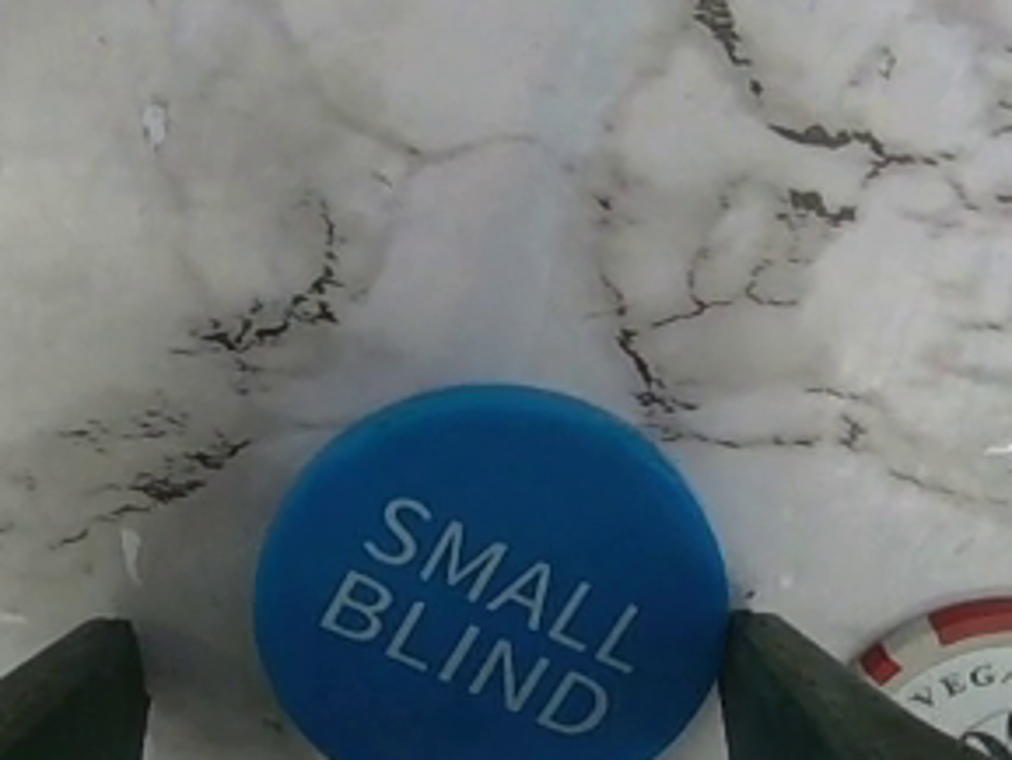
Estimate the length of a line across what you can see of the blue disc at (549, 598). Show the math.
Actual size ≈ 4.9 cm
Endpoints: (257, 598), (726, 598)
Size in the image = 726 - 257 = 469 px
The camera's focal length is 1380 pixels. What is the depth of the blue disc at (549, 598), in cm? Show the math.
Depth = focal length · actual size / size in the image = 1380 · 4.9 / 469 = 14.4 cm
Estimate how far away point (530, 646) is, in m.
0.145
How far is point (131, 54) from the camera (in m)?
0.127
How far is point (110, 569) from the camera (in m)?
0.149
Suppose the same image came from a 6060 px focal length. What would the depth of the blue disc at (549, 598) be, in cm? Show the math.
Depth = focal length · actual size / size in the image = 6060 · 4.9 / 469 = 63.3 cm
